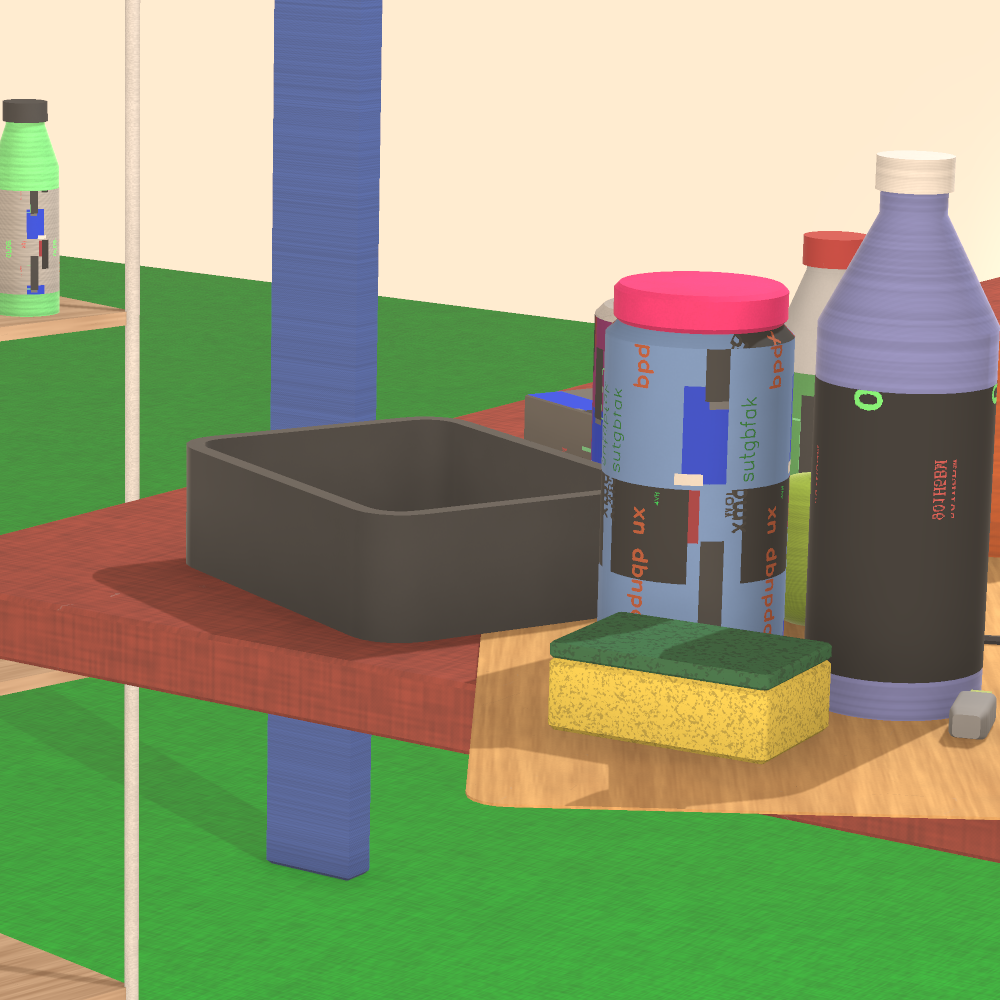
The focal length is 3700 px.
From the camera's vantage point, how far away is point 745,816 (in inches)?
153.92

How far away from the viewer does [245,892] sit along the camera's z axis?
3.62 meters

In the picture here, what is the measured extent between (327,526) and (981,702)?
29.5 cm

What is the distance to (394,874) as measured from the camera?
145.24 inches

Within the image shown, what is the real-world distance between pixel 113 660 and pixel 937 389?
38.3 centimetres

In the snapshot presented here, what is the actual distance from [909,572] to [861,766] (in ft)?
0.29

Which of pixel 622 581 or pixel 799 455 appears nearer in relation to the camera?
pixel 622 581

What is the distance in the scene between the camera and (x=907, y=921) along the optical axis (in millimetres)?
3580

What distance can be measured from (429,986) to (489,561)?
1889mm

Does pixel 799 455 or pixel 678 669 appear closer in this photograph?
pixel 678 669

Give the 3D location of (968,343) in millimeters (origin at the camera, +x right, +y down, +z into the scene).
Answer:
(176, -59, 1389)

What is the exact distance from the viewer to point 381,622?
1513mm

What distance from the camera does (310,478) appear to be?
1.68 metres

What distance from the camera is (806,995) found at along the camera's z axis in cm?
336.7

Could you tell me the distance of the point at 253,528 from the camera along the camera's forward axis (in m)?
1.59

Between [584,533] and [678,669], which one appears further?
[584,533]

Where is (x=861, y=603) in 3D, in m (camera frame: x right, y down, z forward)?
(0.138, 0.039, 1.408)
